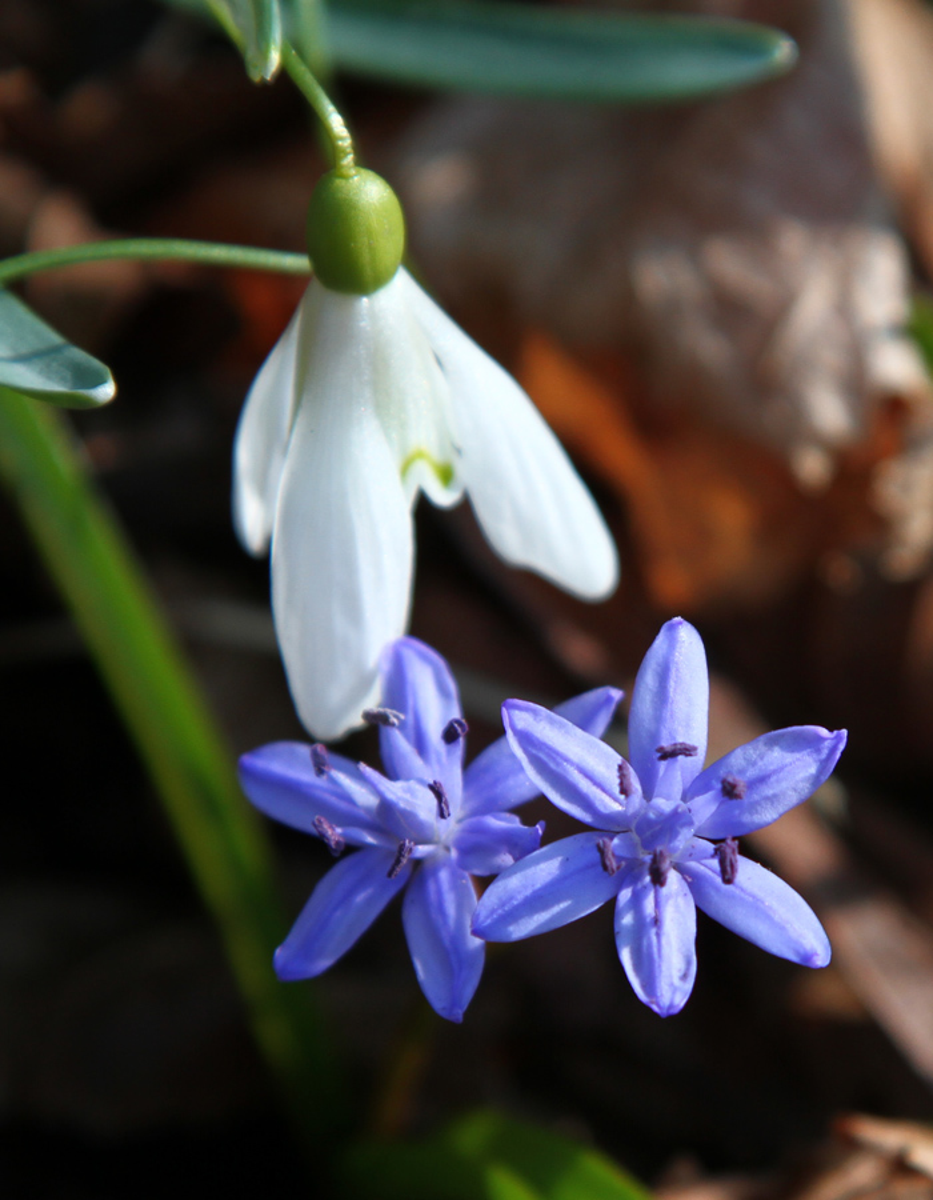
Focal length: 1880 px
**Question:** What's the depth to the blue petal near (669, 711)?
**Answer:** 105 mm

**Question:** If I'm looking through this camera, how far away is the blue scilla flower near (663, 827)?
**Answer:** 104 mm

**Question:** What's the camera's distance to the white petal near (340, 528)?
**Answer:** 115 mm

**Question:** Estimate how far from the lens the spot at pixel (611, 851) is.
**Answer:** 103 mm

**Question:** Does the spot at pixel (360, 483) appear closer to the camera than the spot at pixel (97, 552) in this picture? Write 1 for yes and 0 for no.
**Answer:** 1

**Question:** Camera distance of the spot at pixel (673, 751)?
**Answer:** 103 mm

